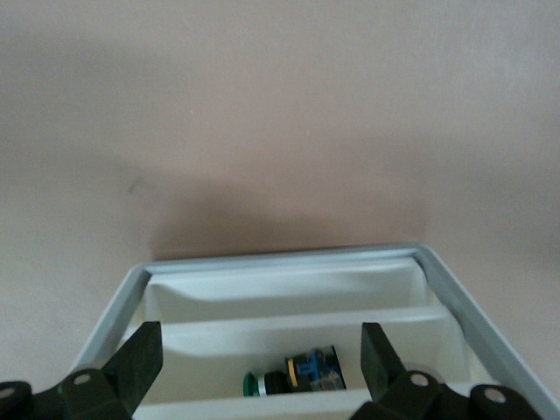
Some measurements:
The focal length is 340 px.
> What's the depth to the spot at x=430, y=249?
roughly 319 mm
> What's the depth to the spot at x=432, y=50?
roughly 250 mm
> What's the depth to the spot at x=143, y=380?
roughly 131 mm
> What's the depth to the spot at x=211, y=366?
roughly 272 mm
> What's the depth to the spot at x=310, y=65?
roughly 253 mm
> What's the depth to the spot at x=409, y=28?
roughly 243 mm
